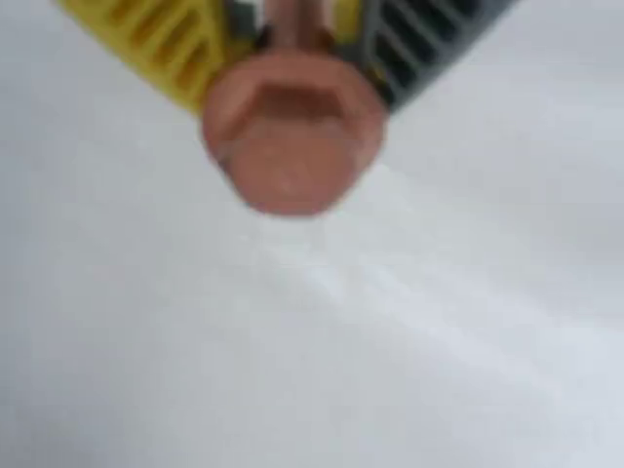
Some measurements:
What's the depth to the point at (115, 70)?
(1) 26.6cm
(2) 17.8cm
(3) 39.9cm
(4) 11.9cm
2
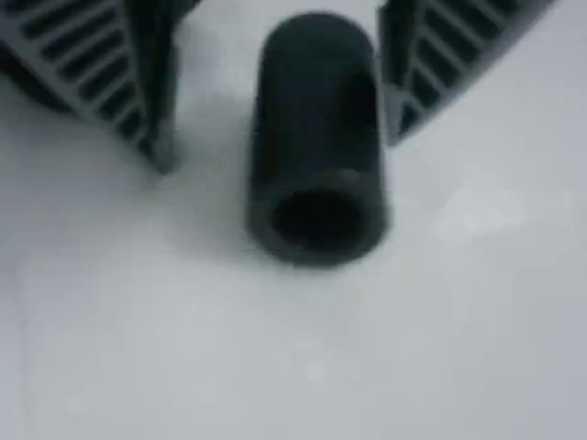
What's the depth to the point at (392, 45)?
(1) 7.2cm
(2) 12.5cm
1
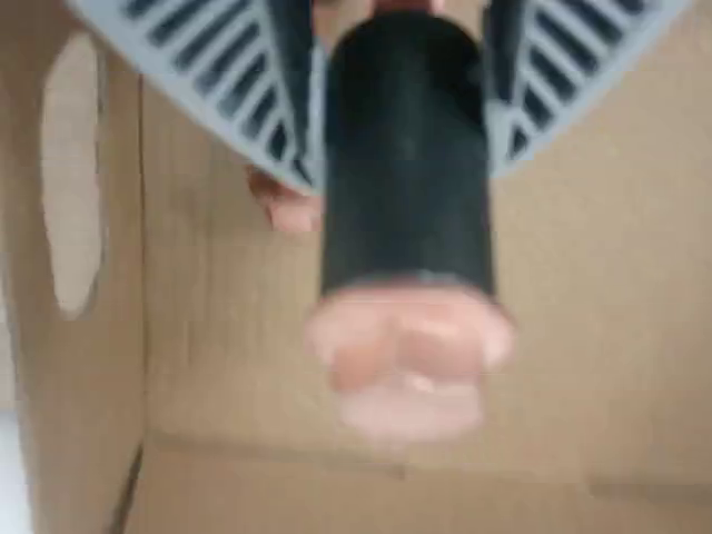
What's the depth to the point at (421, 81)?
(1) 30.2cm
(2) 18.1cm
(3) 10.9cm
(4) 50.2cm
3
